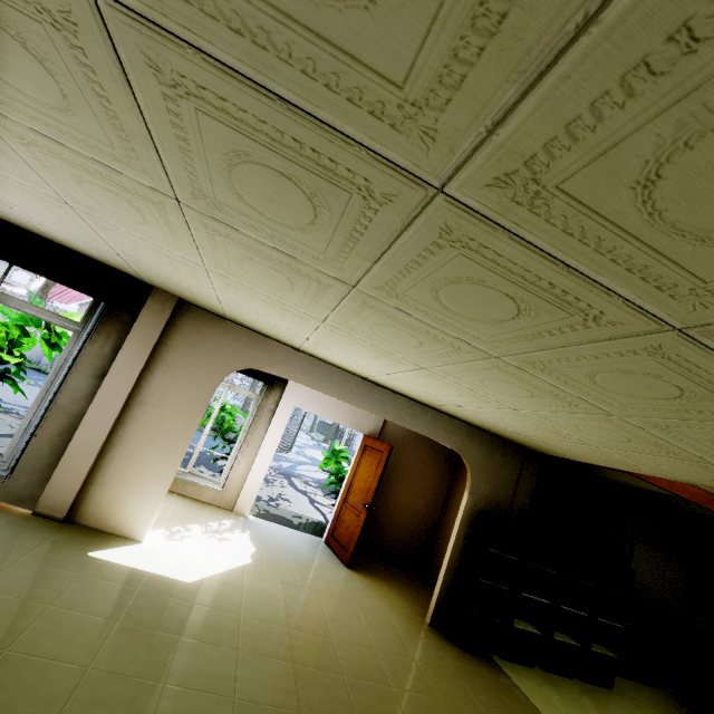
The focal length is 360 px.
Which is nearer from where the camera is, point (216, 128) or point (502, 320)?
point (216, 128)

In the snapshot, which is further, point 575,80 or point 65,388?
point 65,388

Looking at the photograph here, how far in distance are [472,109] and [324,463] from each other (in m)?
8.14

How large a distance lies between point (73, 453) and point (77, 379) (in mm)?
827

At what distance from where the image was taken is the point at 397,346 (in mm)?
2842

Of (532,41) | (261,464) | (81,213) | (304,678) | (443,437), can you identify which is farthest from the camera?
(261,464)

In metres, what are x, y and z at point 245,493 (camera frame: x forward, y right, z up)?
(6.38, -1.98, -2.44)

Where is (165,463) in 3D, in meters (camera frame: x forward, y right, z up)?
(4.27, -2.29, -1.28)

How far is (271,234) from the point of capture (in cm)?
178

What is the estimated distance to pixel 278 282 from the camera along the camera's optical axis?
246 cm

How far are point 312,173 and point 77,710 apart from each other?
10.4ft

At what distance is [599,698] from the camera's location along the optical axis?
15.6ft

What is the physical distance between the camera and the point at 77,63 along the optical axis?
1.13 m

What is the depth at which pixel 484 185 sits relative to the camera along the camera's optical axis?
0.99 metres

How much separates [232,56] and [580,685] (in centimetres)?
748

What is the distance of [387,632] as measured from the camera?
170 inches

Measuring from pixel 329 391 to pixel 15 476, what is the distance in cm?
359

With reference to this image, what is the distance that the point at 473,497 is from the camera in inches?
209

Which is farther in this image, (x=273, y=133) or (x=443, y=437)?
(x=443, y=437)

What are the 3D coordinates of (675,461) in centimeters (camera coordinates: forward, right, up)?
(298, 266, -87)

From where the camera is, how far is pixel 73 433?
406 cm

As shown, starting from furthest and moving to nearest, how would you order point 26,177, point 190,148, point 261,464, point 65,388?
1. point 261,464
2. point 65,388
3. point 26,177
4. point 190,148

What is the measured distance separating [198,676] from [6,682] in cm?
113
